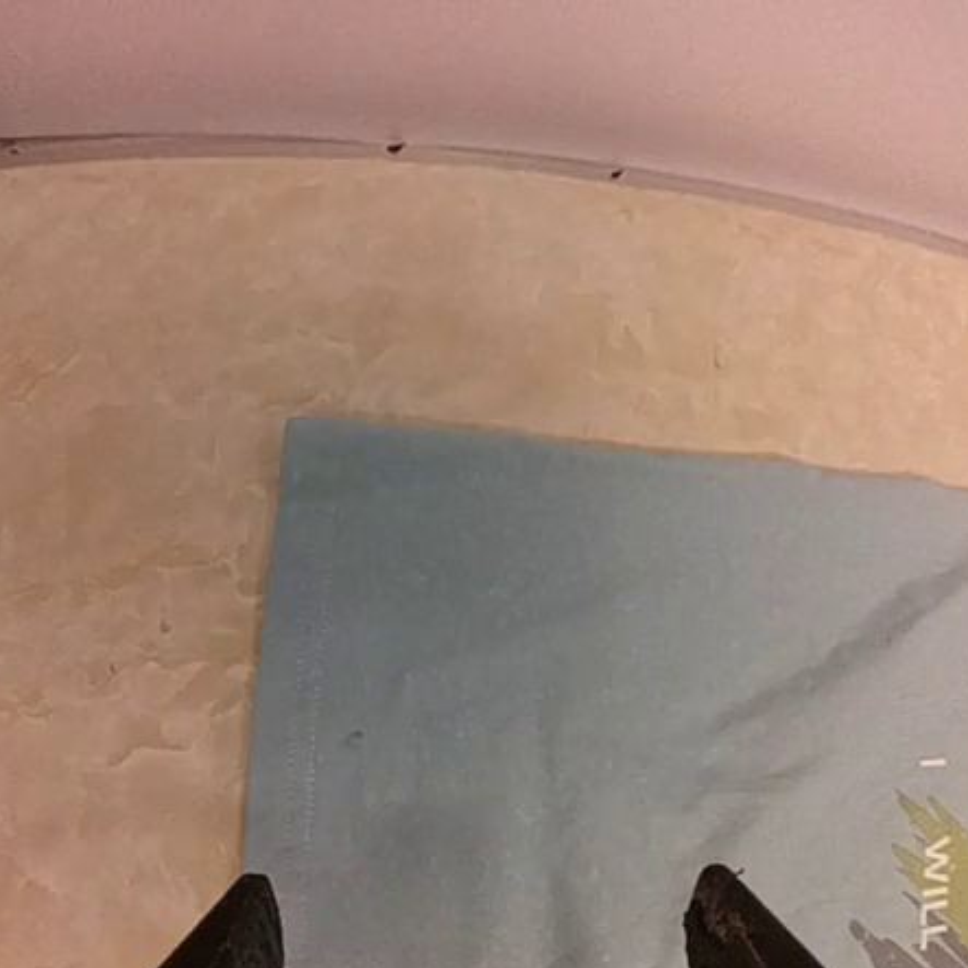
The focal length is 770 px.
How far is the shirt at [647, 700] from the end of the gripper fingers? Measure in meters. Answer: 0.155 meters.
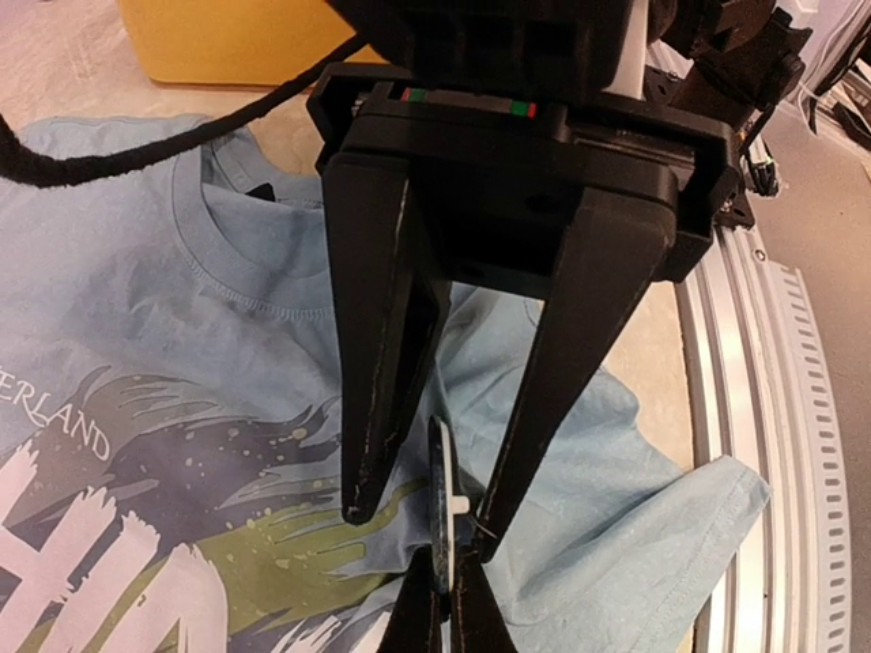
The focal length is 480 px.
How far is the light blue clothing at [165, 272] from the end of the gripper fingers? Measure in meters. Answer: 0.203 meters.
